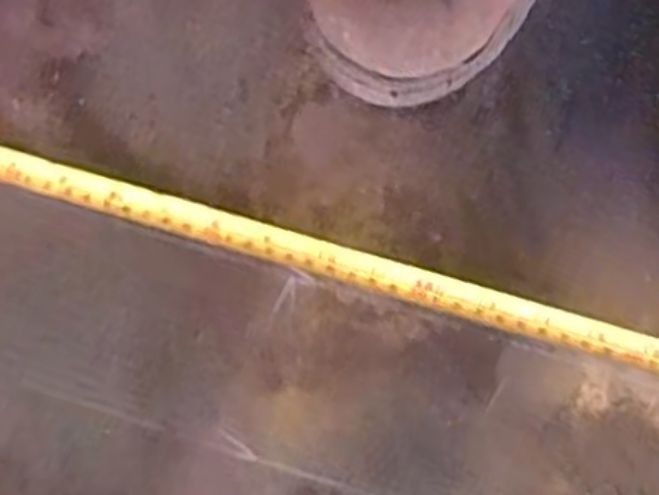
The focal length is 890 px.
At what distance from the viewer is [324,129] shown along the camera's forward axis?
0.43 meters

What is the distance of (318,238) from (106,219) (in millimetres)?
99

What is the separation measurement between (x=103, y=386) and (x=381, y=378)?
122 millimetres

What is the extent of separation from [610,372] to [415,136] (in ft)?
0.47

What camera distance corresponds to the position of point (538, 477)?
0.39 meters

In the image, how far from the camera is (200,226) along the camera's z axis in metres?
0.42

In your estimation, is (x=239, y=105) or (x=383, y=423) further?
(x=239, y=105)

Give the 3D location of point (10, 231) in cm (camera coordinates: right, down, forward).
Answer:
(-14.6, -0.8, 43.2)

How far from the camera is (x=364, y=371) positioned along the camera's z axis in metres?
0.40

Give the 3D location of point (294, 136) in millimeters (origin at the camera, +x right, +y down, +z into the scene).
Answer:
(-16, -53, 430)

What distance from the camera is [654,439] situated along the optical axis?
38.2 centimetres

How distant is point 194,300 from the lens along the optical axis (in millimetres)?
417

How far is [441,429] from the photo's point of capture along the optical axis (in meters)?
0.39

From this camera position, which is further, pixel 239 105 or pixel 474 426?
pixel 239 105

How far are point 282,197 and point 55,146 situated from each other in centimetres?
11.1

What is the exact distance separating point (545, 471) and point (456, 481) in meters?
0.04

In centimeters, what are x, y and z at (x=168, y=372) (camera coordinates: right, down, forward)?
(-7.0, 5.5, 41.0)

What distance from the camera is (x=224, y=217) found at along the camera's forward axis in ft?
1.39

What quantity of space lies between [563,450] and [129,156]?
0.790 feet

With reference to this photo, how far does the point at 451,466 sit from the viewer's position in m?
0.39
